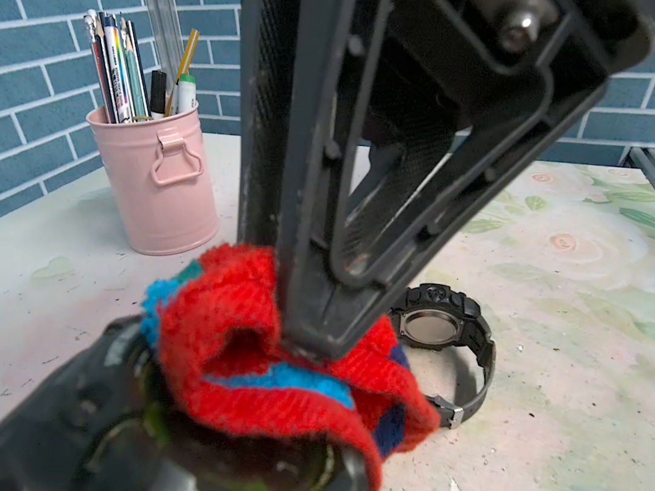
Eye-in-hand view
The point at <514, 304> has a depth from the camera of 307 mm.
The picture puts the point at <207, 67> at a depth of 725 mm.
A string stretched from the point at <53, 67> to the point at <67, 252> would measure 293 mm.
